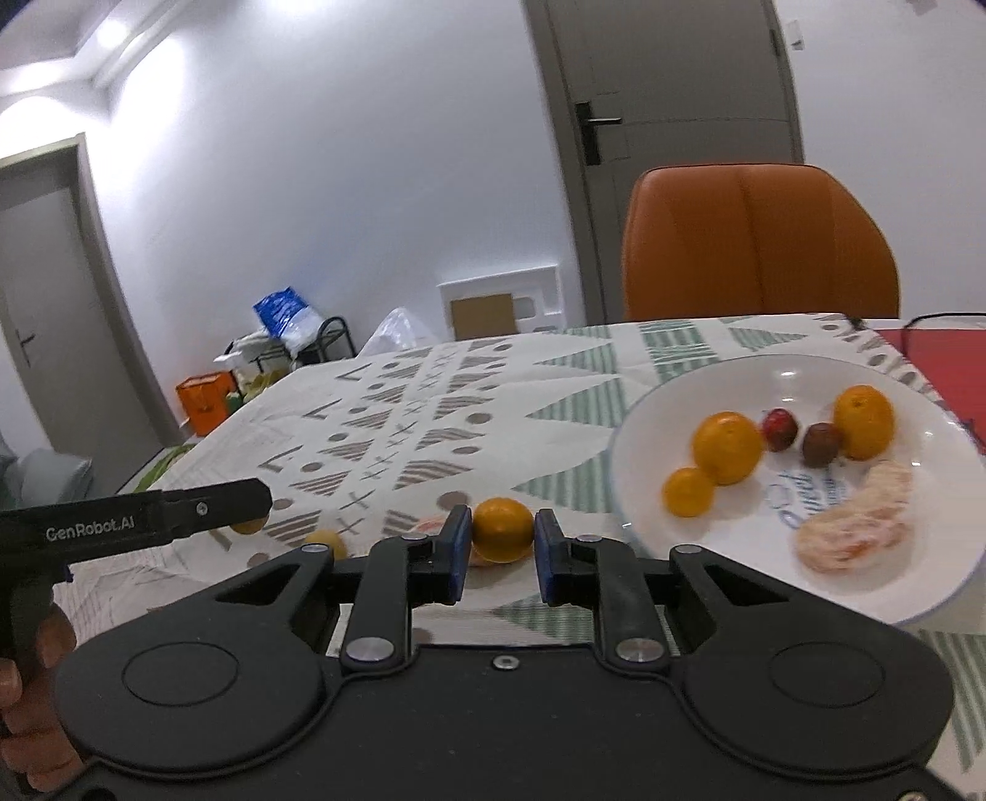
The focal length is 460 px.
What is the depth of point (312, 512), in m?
0.27
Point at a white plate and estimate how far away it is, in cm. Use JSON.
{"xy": [751, 524], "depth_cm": 19.8}
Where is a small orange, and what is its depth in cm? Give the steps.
Pixel: (501, 521)
Edges: (502, 497), (502, 563)
Span in pixels = 563 - 497 = 66 px
Actual span ≈ 2.0 cm
Depth = focal length · actual span / span in pixels = 460 · 2.0 / 66 = 13.9 cm
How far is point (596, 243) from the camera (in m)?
1.54
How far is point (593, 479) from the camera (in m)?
0.26
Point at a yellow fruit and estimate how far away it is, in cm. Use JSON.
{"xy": [727, 443], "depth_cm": 21.2}
